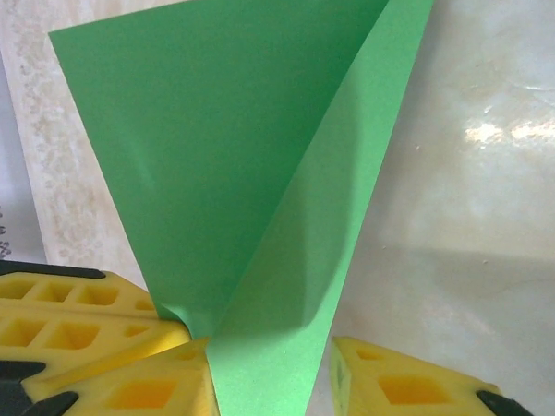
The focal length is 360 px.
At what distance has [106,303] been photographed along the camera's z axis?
0.11 m

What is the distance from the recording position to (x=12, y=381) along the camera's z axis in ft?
0.24

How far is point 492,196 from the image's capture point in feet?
0.29

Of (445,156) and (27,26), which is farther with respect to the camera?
(27,26)

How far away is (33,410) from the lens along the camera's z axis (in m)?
0.06

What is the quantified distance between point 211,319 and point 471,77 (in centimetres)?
9.0

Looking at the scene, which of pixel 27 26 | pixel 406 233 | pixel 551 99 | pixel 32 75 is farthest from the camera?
pixel 32 75

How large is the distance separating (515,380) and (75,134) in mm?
349

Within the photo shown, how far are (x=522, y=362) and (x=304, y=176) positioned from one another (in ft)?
0.24

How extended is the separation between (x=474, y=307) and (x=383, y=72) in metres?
0.07

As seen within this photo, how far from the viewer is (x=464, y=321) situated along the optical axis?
0.330ft

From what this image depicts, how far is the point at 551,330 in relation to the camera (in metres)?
0.09

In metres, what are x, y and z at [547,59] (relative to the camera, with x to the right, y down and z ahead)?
(0.057, -0.032, 0.077)

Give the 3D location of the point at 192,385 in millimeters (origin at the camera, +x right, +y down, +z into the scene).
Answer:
(-16, 33, 66)

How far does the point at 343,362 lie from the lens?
0.08m

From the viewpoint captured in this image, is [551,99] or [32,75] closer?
[551,99]

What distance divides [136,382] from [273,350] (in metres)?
0.03

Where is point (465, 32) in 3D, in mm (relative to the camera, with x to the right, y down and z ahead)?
(45, -42, 87)

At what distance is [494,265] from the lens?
92mm

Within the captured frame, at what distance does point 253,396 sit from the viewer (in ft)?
0.30

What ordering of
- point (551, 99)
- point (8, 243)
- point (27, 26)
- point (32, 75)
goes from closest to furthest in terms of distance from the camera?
point (551, 99), point (27, 26), point (32, 75), point (8, 243)

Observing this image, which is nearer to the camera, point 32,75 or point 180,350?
point 180,350

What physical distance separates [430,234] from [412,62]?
47 millimetres
